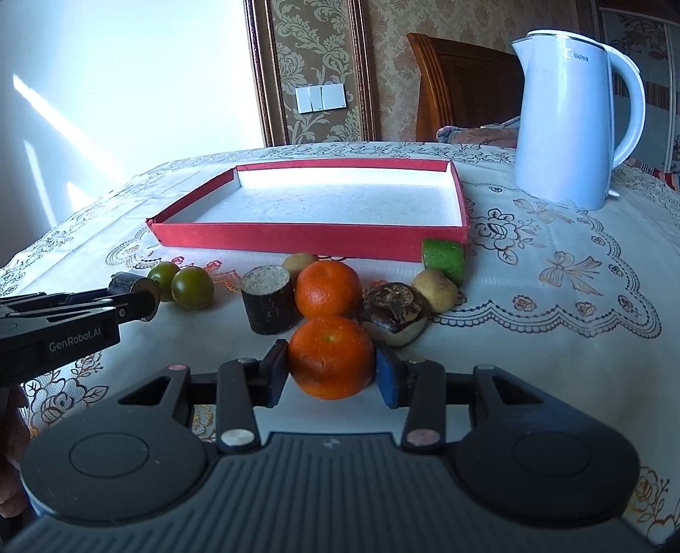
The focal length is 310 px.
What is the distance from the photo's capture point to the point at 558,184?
31.9 cm

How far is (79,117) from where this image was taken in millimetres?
703

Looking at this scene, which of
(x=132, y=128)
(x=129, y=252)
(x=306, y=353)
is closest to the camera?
(x=306, y=353)

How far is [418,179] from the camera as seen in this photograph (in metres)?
0.386

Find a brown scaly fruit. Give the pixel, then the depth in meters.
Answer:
[395,304], 0.179 meters

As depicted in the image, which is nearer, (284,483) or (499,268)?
(284,483)

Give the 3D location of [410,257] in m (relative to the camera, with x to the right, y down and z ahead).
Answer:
(0.064, -0.009, 0.247)

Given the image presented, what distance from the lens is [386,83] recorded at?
108.0cm

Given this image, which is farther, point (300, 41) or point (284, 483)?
point (300, 41)

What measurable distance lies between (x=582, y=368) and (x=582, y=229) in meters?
0.210

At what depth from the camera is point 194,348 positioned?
19.7 centimetres

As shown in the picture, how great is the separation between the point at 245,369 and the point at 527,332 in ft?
0.568

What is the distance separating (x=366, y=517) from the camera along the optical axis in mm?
37

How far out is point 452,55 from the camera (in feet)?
3.438

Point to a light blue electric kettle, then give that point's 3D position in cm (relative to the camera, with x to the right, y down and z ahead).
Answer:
(569,115), at (29.5, -19.0, 27.2)

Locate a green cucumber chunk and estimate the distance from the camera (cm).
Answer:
(444, 257), 20.7 cm

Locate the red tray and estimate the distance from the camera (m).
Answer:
(297,238), 0.263 m

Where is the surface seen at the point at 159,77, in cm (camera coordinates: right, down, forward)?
(-54.9, -61.5, 77.0)

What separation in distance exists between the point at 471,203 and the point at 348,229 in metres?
0.185

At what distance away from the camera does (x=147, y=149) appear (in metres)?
0.872

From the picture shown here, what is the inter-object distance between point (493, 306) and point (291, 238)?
0.168m

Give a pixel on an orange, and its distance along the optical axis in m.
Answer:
(331, 355), 0.123 m
